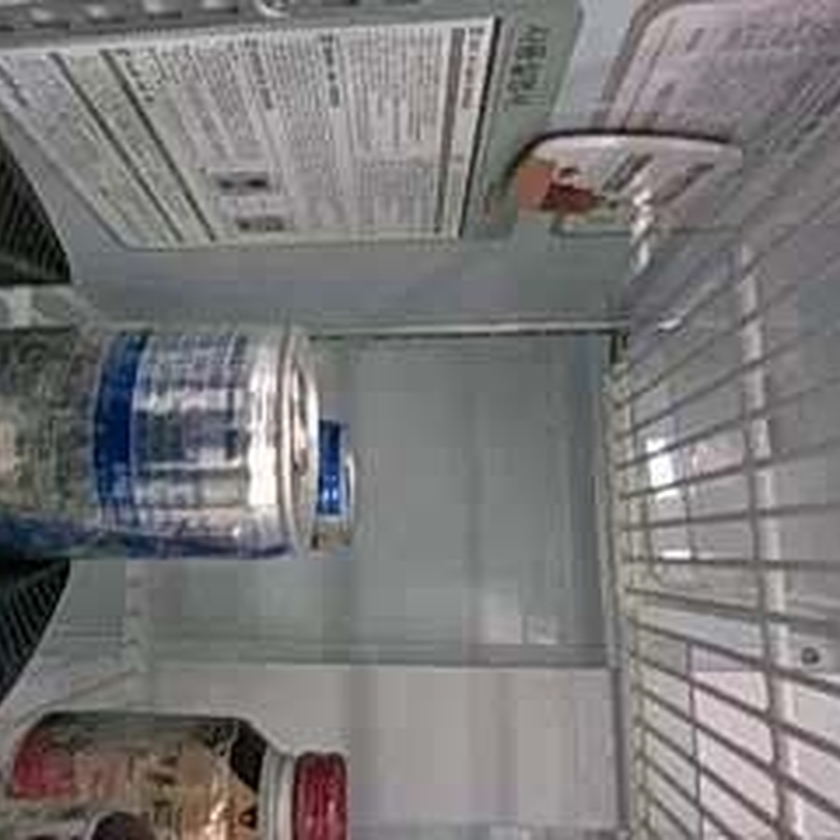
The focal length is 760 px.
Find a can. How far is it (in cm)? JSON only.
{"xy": [68, 442], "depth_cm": 15.0}
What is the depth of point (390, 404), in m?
0.466
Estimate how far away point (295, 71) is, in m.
0.206
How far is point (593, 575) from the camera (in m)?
0.439
